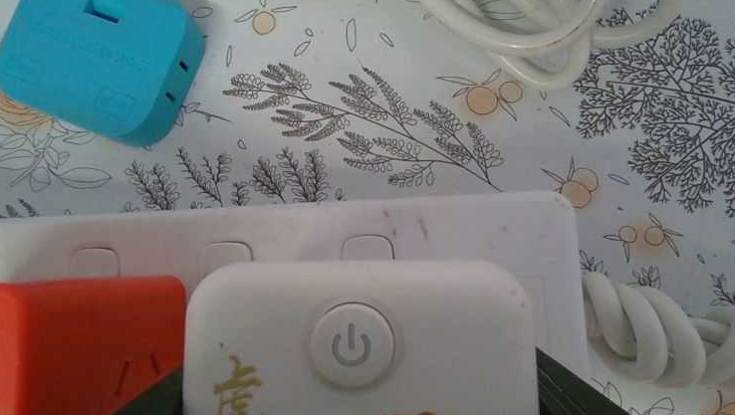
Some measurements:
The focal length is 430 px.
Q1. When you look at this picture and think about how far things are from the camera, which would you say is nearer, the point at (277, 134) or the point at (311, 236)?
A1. the point at (311, 236)

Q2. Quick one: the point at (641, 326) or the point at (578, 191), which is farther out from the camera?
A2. the point at (578, 191)

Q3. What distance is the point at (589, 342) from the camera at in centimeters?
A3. 14.6 cm

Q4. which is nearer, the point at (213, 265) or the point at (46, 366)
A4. the point at (46, 366)

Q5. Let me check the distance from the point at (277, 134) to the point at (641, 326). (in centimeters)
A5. 13.2 cm

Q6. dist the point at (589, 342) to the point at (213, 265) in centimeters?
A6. 12.7 cm

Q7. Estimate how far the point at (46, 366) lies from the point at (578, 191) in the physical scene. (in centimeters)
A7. 15.7 cm

